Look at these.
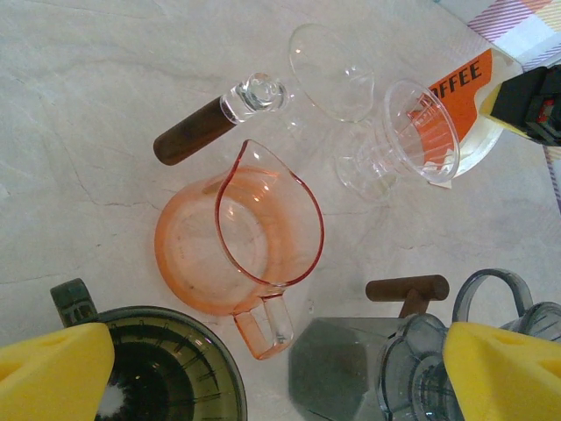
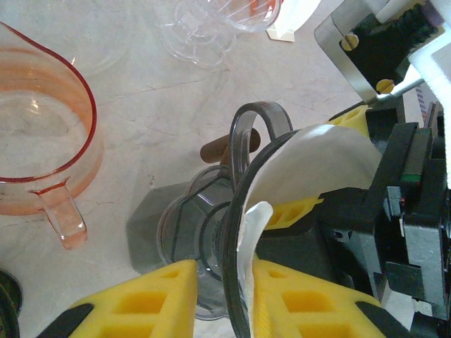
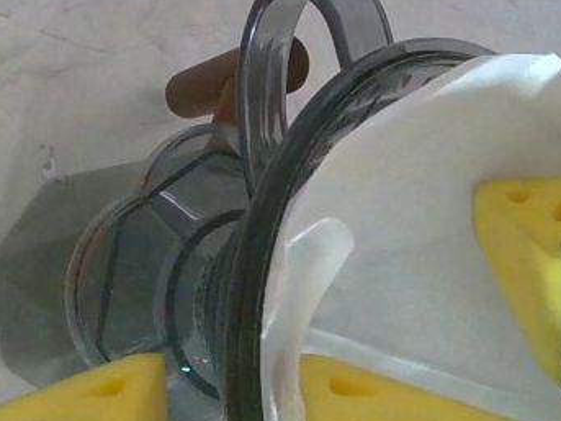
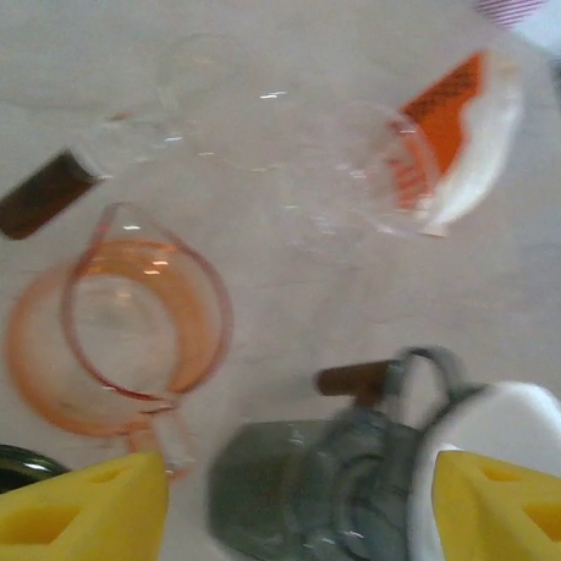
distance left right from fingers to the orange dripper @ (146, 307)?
Left by 9.3 cm.
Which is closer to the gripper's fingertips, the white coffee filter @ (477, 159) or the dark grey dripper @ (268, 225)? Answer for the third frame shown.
The dark grey dripper.
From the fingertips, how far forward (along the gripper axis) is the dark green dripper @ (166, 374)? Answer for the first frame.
6.3 cm.
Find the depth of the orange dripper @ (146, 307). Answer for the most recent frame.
29.7 cm.
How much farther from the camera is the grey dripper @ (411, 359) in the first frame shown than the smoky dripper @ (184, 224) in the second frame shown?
4.5 cm.
